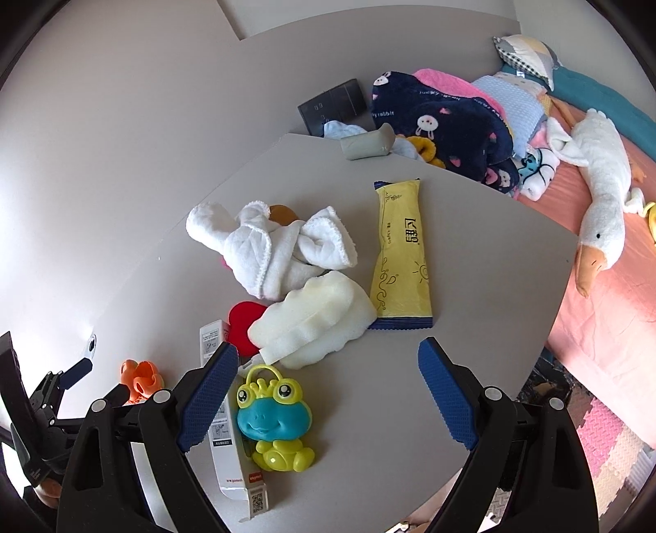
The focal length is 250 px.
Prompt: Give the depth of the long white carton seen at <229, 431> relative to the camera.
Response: It's about 14.4 cm away.

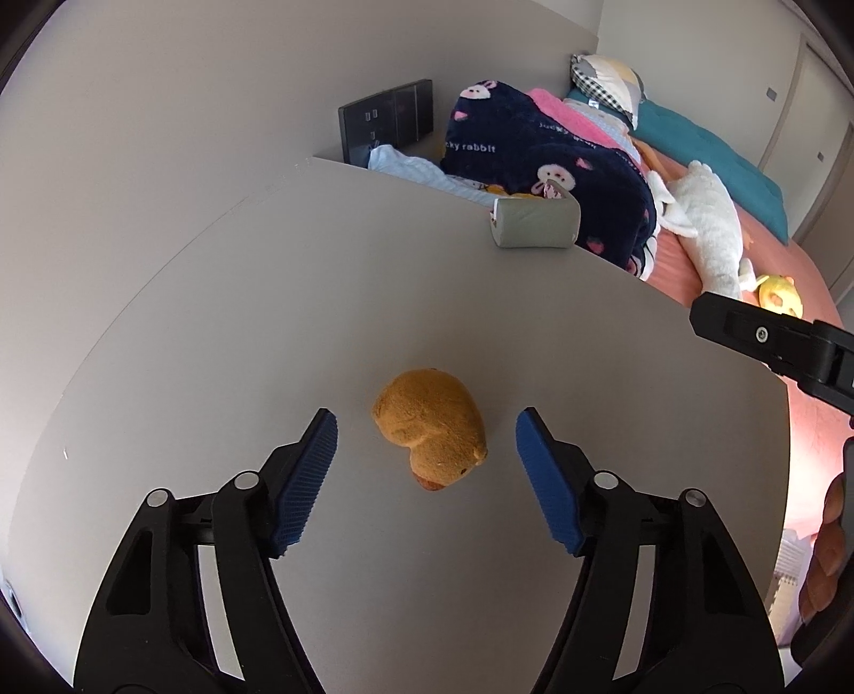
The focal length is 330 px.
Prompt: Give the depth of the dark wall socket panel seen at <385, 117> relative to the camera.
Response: It's about 31.9 cm away.

